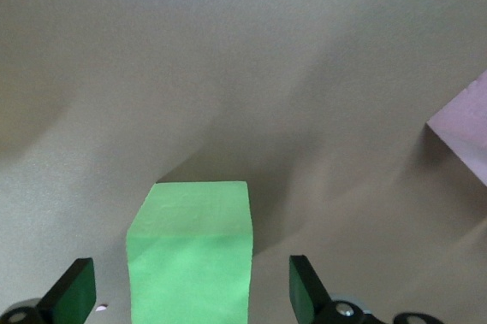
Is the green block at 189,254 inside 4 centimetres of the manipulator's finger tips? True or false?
true

